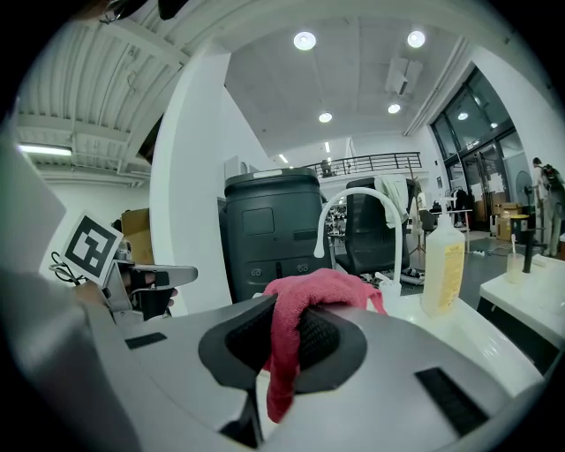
**Question:** Any idea how far the point at (204, 292) is from the point at (389, 310)?
A) 0.67 m
B) 3.82 m
C) 1.20 m
D) 2.14 m
**Answer:** A) 0.67 m

**Question:** depth from camera for the point at (228, 145)
A) 1.94 m
B) 0.93 m
**Answer:** A) 1.94 m

**Question:** So how far away from us is the point at (204, 292) in this picture?
A) 0.23 m
B) 0.11 m
C) 1.07 m
D) 0.50 m
**Answer:** D) 0.50 m

**Question:** What's nearer the camera in this picture, the point at (350, 137) or the point at (364, 271)?
A) the point at (364, 271)
B) the point at (350, 137)
**Answer:** A) the point at (364, 271)

**Question:** Distance to the point at (323, 134) exceeds distance to the point at (389, 310) by how much?
A) 4.86 m
B) 2.67 m
C) 8.84 m
**Answer:** A) 4.86 m

